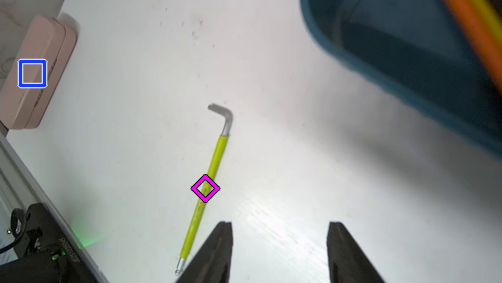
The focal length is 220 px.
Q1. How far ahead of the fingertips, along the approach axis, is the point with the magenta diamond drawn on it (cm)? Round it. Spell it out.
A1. Ten centimetres

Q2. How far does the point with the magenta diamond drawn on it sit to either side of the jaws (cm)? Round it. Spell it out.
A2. Left: seven centimetres

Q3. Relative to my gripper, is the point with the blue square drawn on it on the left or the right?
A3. Left

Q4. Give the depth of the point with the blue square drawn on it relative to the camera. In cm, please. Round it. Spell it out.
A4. Thirty-two centimetres

